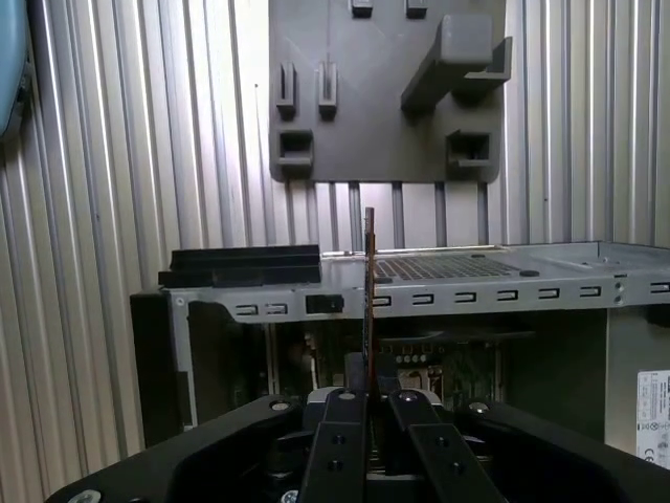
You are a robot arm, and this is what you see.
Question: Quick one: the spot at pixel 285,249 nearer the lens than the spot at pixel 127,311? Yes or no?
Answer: Yes.

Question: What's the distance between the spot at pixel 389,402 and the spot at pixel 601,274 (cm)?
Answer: Approximately 16.9 cm.

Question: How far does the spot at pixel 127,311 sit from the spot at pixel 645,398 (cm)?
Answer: Approximately 40.4 cm.

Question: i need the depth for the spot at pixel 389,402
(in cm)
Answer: Approximately 11.5 cm.

